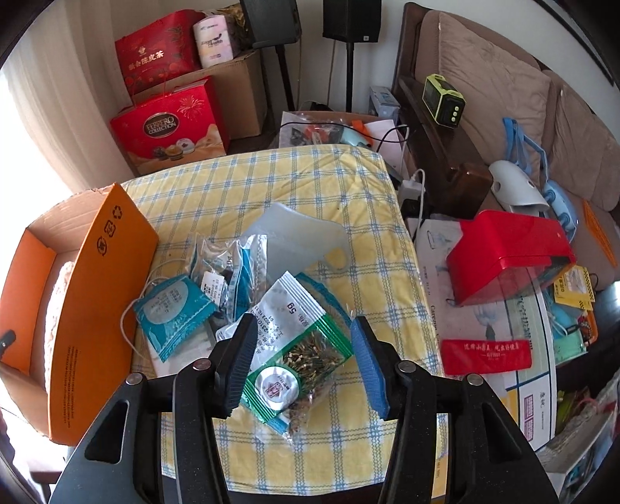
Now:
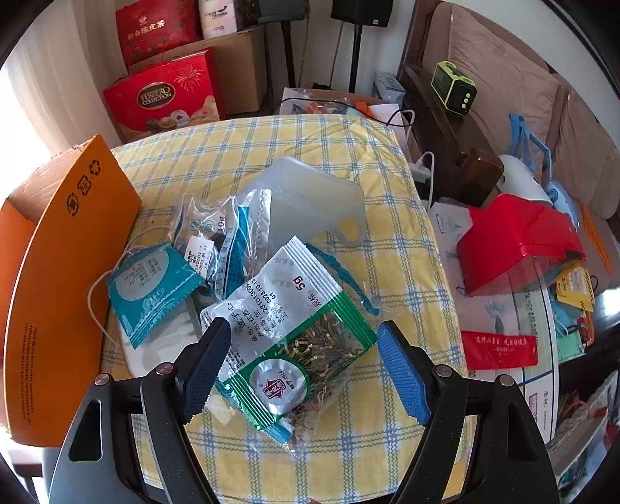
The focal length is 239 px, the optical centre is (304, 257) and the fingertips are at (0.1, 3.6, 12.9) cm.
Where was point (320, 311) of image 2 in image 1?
[308, 329]
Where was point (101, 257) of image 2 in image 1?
[129, 288]
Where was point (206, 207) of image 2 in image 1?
[216, 248]
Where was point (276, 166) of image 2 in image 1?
[270, 212]
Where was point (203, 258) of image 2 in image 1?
[216, 290]
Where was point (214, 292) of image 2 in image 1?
[226, 316]
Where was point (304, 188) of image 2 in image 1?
[294, 232]
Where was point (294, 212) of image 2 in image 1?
[286, 252]
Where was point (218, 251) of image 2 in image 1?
[228, 284]
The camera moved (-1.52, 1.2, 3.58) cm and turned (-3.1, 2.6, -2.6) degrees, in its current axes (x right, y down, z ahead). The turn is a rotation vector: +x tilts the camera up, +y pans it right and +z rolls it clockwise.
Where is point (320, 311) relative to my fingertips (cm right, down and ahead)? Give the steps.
Match in image 1: (308, 329)
Lens distortion: small
Without the rotation = (308, 329) rotated by (3.1, -2.6, 2.6) degrees = (294, 315)
Parallax in x = 294 − 320 = -26 px
Pixels from centre = 294 − 304 = -10 px
Depth = (focal length × move right − pixels from centre × move ahead) / parallax = (239 × (-1.52) − (-10) × 3.58) / (-26) = (-363.28 − (-35.8)) / (-26) = -327.48 / (-26) = 12.6 cm
Right of the camera = (x − centre x) × depth / focal length = (320 − 304) × 12.6 / 239 = 0.8 cm
Down from the camera = (y − centre y) × depth / focal length = (311 − 257) × 12.6 / 239 = 2.8 cm
From the fingertips = (right, down, depth) − fingertips = (0.8, 2.8, 12.6) − (0.1, 3.6, 12.9) = (0.7, -0.8, -0.3) cm
Between the fingers? yes
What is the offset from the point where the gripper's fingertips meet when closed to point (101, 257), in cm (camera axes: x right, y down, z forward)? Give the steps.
Match in image 1: (129, 288)
Lens distortion: too large to triangulate
Estimated depth ≈ 14.2 cm
Right of the camera ≈ -16.5 cm
Down from the camera ≈ 0.0 cm
From the fingertips = (right, down, depth) − fingertips = (-16.5, 0.0, 14.2) − (0.1, 3.6, 12.9) = (-16.6, -3.6, 1.3) cm
Between the fingers? no
